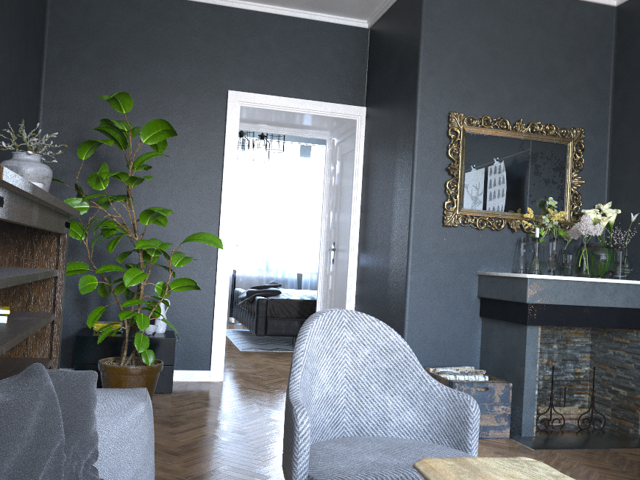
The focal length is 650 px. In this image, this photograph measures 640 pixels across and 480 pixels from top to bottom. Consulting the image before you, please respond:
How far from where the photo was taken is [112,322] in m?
4.68

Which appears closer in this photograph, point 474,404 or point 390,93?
point 474,404

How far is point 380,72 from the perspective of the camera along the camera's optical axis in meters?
5.10

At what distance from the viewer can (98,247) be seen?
489cm

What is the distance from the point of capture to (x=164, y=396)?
441 centimetres

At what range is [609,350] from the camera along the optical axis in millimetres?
4382

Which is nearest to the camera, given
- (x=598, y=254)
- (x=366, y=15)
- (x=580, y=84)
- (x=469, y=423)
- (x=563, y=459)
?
(x=469, y=423)

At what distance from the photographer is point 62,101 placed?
4.85m

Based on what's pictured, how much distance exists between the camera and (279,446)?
3.37m

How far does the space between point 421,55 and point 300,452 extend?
327cm

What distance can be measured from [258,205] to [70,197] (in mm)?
5003

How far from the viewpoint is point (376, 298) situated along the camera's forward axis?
485 cm

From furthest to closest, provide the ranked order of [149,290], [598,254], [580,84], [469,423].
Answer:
[149,290] > [580,84] > [598,254] > [469,423]

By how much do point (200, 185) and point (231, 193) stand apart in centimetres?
25

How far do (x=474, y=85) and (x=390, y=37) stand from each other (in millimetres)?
850

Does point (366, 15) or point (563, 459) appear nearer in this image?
point (563, 459)

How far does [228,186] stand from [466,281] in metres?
1.97

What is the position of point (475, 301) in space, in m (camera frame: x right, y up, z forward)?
(1.05, -0.41, 4.41)

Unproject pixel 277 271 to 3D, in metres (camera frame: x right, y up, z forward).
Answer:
(-0.63, -0.48, 9.79)

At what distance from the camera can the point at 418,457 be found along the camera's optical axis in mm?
1886

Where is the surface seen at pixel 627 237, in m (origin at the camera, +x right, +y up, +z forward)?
(2.10, 0.02, 4.45)

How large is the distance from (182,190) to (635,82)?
335 cm

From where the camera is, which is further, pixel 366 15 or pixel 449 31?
pixel 366 15
